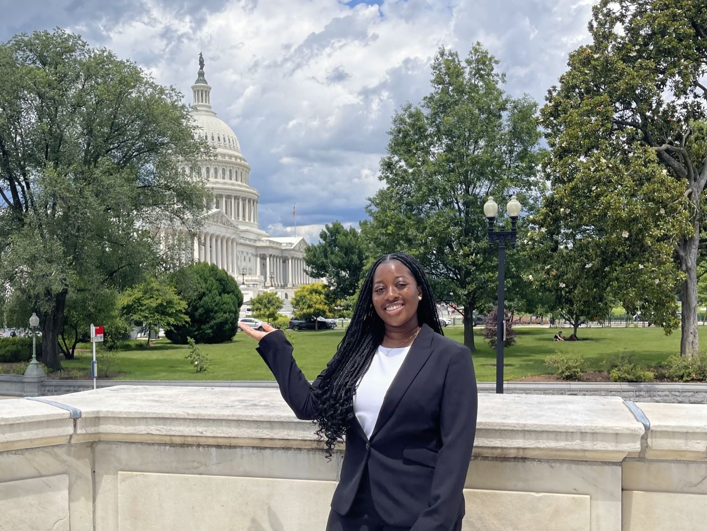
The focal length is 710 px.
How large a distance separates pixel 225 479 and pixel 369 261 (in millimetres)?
33204

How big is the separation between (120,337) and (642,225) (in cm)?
3063

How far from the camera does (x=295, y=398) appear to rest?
312cm

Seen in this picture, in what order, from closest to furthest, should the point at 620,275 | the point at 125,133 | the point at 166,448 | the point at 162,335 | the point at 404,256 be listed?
the point at 404,256 < the point at 166,448 < the point at 620,275 < the point at 125,133 < the point at 162,335

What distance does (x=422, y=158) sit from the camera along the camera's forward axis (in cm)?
3295

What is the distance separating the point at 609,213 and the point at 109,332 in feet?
83.0

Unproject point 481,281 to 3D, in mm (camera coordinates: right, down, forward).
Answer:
(5556, 678, 30995)

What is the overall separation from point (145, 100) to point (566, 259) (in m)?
17.8

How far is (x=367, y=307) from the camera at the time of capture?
3162mm

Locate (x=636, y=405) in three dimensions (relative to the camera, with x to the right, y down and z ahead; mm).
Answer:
(1462, 726, 3720)

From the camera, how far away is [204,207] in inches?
1269

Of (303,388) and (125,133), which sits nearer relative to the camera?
(303,388)

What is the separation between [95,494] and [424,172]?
95.1 feet

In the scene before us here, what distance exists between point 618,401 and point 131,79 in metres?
28.1

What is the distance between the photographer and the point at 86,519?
3.85 meters

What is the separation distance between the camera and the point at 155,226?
32166 mm

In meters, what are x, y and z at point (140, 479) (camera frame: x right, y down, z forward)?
(-1.14, 1.15, 3.81)

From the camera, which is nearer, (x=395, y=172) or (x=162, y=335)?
(x=395, y=172)

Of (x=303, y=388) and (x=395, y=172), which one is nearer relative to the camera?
(x=303, y=388)

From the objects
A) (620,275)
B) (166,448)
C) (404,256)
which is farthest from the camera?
(620,275)

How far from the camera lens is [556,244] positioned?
26157 millimetres

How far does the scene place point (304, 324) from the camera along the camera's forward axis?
233ft

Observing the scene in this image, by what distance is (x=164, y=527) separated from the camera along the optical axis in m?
3.78
